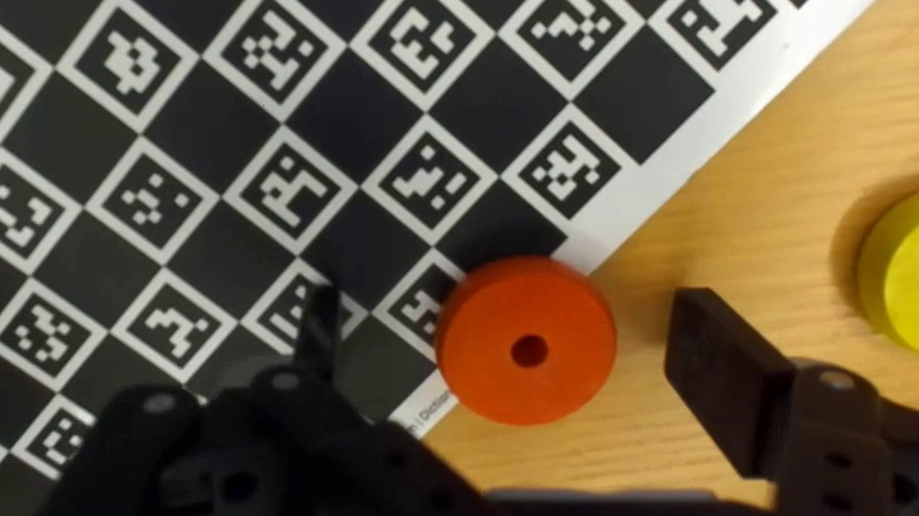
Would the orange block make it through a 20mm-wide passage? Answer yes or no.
No
